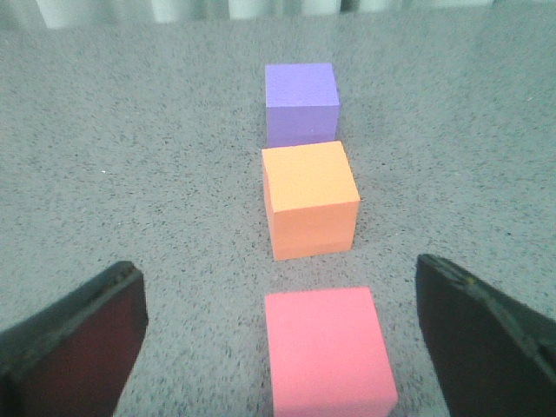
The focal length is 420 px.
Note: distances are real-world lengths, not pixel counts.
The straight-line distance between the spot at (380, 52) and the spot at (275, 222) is 12.4 in.
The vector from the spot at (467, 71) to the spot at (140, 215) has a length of 15.0 in.
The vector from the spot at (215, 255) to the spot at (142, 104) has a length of 8.1 in.
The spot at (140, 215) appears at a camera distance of 13.7 in.
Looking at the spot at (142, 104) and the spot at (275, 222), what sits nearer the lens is the spot at (275, 222).
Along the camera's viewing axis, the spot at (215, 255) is 12.7 in out.
